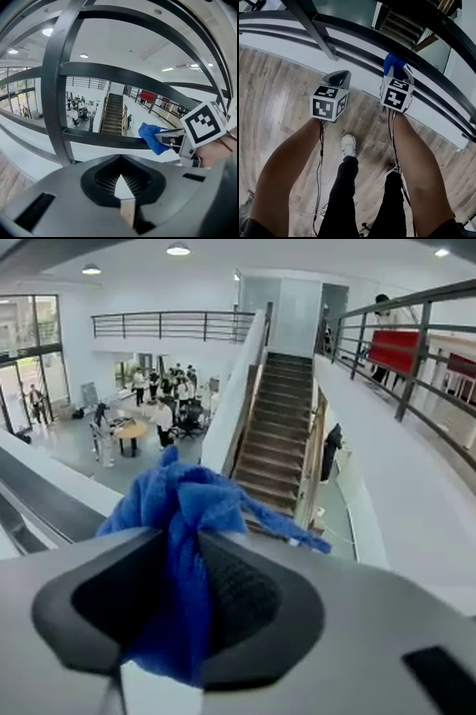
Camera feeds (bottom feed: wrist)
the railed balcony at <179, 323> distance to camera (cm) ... 521.8
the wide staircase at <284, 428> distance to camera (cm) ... 445.2
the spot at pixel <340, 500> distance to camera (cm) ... 530.8
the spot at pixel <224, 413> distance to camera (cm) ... 269.2
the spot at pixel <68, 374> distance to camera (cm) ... 546.6
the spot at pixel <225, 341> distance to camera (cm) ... 529.8
